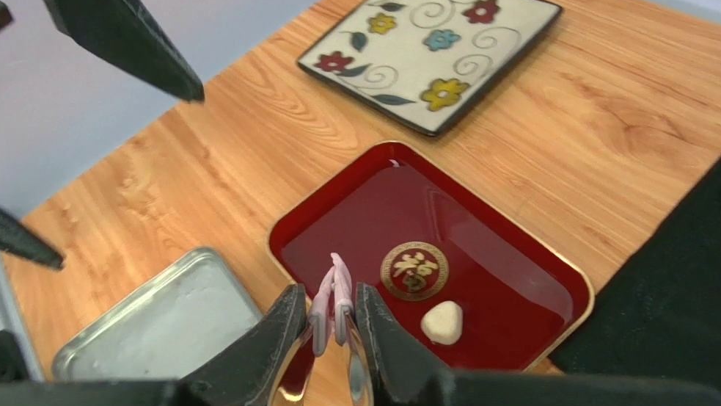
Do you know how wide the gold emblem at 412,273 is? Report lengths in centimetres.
Around 5.7 centimetres.
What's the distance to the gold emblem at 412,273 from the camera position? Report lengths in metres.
Around 0.397 metres.
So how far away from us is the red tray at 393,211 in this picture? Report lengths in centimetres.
Around 43.4 centimetres.
